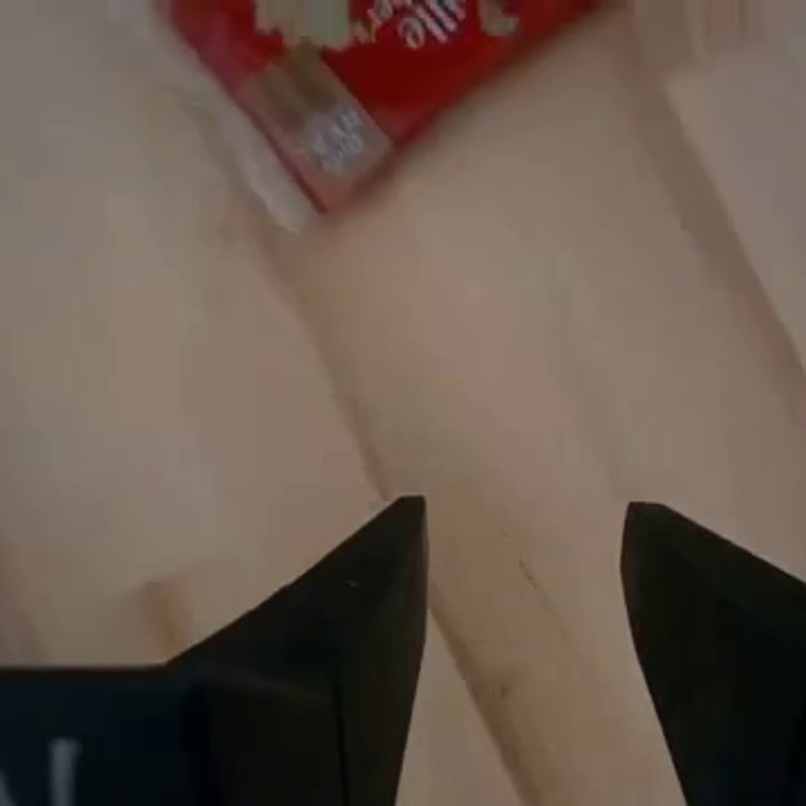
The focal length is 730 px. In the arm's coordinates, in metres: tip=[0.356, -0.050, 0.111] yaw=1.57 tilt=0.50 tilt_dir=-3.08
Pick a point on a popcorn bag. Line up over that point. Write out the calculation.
Popcorn bag: at (343, 70)
Where the gripper would land: (518, 529)
Error right in the image ≈ -0.053 m
Error up in the image ≈ 0.144 m
Image right, in the arm's axes = (cos(yaw), sin(yaw)) = (cos(1.57), sin(1.57)) = (0.001, 1.000)
Image up, in the arm's axes = (-sin(yaw), cos(yaw)) = (-1.000, 0.001)
Move = error right * image right + error up * image up = -0.053 * (0.001, 1.000) + 0.144 * (-1.000, 0.001) = (-0.144, -0.053) m
Target = tip + move = (0.356, -0.050) + (-0.144, -0.053) = (0.212, -0.103) m
Length of the move = sqrt((-0.144)^2 + (-0.053)^2) = 0.153 m
Lined up already (within 0.02 m)? 0.153 >= 0.02, so no
